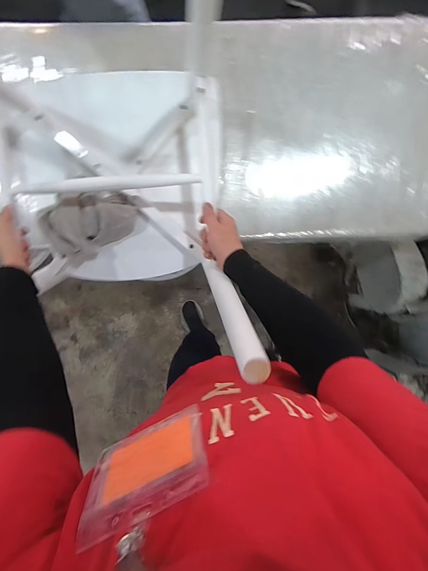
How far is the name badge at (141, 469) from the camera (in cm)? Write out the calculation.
Opposite edges: (195, 405), (77, 552)
True size ≈ 15.6 cm
Size in pixels = √((195 − 77)² + (552 − 405)²) = 189 px
Focal length ≈ 290 px
Distance from the camera = focal length × true size ÷ size in pixels = 290 × 15.6 ÷ 189 = 23.9 cm
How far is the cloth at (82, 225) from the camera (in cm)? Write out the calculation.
Opposite edges: (37, 219), (137, 219)
True size ≈ 20.7 cm
Size in pixels = 137 − 37 = 100 px
Distance from the camera = focal length × true size ÷ size in pixels = 290 × 20.7 ÷ 100 = 60.0 cm
